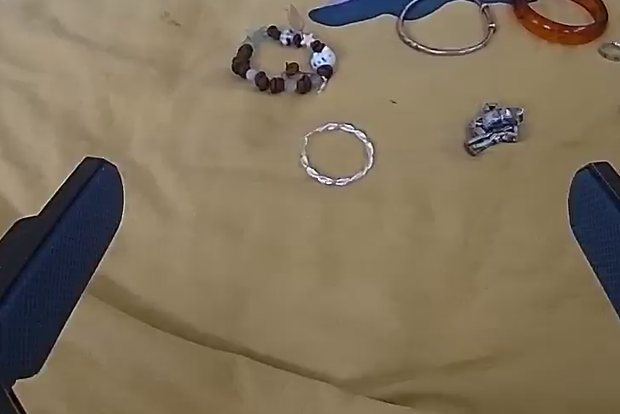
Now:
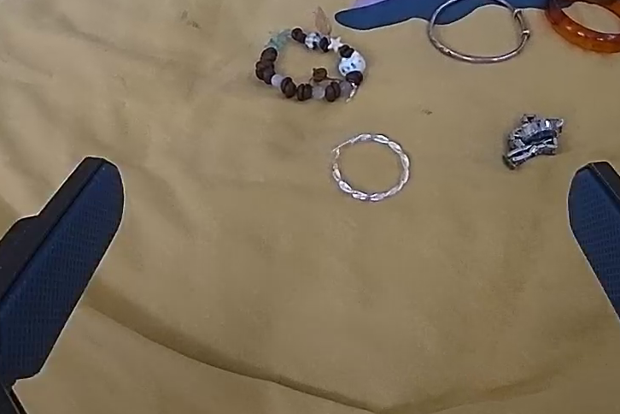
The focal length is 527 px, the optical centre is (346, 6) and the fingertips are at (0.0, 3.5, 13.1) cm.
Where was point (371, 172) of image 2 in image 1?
[337, 159]
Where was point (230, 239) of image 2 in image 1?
[205, 223]
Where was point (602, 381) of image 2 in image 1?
[554, 360]
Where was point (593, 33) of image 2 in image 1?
[559, 26]
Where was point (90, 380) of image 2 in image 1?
[69, 356]
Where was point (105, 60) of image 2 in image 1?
[91, 58]
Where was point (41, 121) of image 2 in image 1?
[32, 117]
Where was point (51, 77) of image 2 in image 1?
[41, 76]
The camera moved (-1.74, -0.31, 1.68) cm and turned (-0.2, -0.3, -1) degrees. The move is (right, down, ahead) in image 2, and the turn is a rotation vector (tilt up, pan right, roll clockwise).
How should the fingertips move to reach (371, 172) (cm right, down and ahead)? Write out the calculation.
Match in image 1: (337, 159)
Lens distortion: small
Without the rotation = (337, 159) rotated by (0.2, 0.3, 1) degrees = (337, 157)
Disparity in x = 337 − 371 = -34 px
Pixels from centre = 337 − 346 = -9 px
Depth = (focal length × move right − pixels from centre × move ahead) ÷ disparity = (527 × (-1.74) − (-9) × 1.68) ÷ (-34) = (-916.98 − (-15.12)) ÷ (-34) = -901.86 ÷ (-34) = 26.5 cm
Right of the camera ≈ 1.3 cm
Down from the camera ≈ 8.6 cm
Offset = (right, down, depth) − fingertips = (1.3, 8.6, 26.5) − (0.0, 3.5, 13.1) = (1.3, 5.1, 13.4) cm
Between the fingers? no
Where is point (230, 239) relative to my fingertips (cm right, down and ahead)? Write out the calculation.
Match in image 1: (205, 223)
Lens distortion: too large to triangulate
Estimated depth ≈ 23.0 cm
Right of the camera ≈ -5.5 cm
Down from the camera ≈ 11.1 cm
Offset = (right, down, depth) − fingertips = (-5.5, 11.1, 23.0) − (0.0, 3.5, 13.1) = (-5.5, 7.6, 9.9) cm
Between the fingers? no
